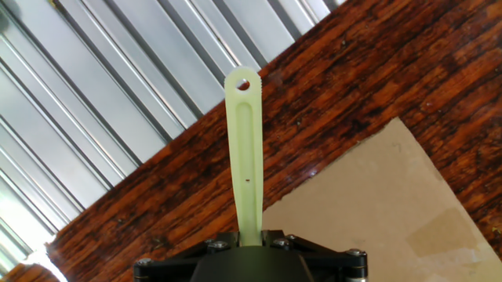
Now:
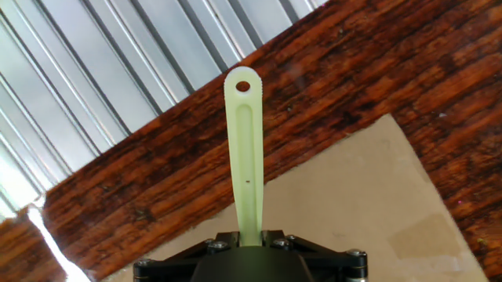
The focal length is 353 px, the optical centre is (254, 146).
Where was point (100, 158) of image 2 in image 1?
[112, 191]
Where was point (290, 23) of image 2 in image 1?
[293, 40]
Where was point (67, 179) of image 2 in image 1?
[80, 216]
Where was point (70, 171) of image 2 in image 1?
[83, 208]
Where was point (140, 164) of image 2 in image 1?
[153, 192]
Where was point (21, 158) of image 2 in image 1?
[29, 200]
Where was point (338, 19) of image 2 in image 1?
[340, 31]
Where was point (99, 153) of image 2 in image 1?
[110, 187]
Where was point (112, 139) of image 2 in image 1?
[123, 170]
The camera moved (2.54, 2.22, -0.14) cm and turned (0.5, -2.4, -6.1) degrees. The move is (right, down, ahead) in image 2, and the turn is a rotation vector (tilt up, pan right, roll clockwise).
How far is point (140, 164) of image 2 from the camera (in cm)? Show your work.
Match in image 1: (153, 192)
Lens distortion: small
Corrected for the turn = (153, 192) rotated by (-0.5, 2.4, 6.1) degrees = (164, 184)
Disparity in x = 164 − 140 = 24 px
Pixels from centre = 164 − 254 = -90 px
Depth = (focal length × move right − pixels from centre × move ahead) ÷ disparity = (353 × 2.54 − (-90) × (-0.14)) ÷ 24 = (896.62 − 12.6) ÷ 24 = 884.02 ÷ 24 = 36.8 cm
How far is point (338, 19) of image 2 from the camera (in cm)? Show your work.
Match in image 1: (340, 31)
Lens distortion: small
Corrected for the turn = (340, 31) rotated by (-0.5, 2.4, 6.1) degrees = (367, 44)
Disparity in x = 367 − 338 = 29 px
Pixels from centre = 367 − 254 = 113 px
Depth = (focal length × move right − pixels from centre × move ahead) ÷ disparity = (353 × 2.54 − 113 × (-0.14)) ÷ 29 = (896.62 − (-15.82)) ÷ 29 = 912.44 ÷ 29 = 31.5 cm
